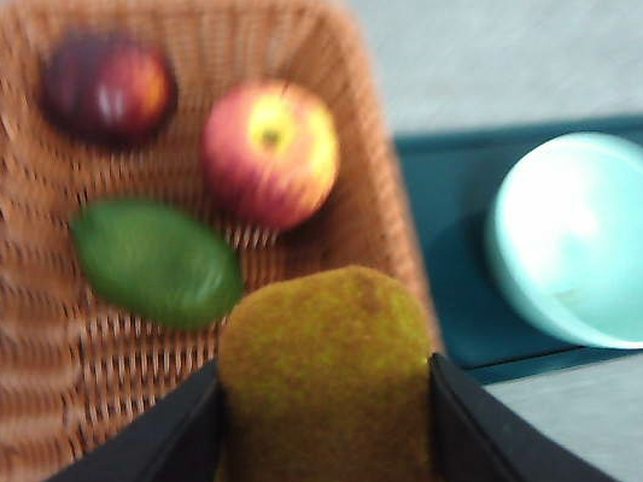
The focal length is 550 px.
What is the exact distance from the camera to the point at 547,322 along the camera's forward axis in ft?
0.958

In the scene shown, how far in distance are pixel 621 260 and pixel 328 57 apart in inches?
8.60

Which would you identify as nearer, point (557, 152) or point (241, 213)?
point (241, 213)

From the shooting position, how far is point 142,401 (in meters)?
0.270

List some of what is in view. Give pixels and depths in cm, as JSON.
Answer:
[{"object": "red-yellow apple", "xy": [272, 154], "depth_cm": 26.0}, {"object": "dark red fruit", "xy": [105, 86], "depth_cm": 26.7}, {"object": "green fruit", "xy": [157, 262], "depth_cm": 24.6}, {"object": "kiwifruit", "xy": [326, 395], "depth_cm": 10.0}]

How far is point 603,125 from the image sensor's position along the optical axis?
40.5cm

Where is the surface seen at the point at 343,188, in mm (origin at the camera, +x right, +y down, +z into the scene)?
(12, -29, 304)

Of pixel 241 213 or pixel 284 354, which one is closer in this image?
pixel 284 354

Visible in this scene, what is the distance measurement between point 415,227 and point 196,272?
0.151m

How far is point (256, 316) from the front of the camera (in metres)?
0.112

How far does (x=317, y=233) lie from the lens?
31.8 centimetres

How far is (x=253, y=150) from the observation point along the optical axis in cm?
26.0

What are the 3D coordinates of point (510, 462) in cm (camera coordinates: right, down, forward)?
(2.7, 3.2, 7.9)

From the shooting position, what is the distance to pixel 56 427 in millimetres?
245

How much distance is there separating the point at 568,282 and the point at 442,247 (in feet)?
0.273

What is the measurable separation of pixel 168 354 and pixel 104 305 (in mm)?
41

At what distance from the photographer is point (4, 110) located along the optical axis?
26.2 cm

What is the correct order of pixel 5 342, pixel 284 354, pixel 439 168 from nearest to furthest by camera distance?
pixel 284 354 → pixel 5 342 → pixel 439 168
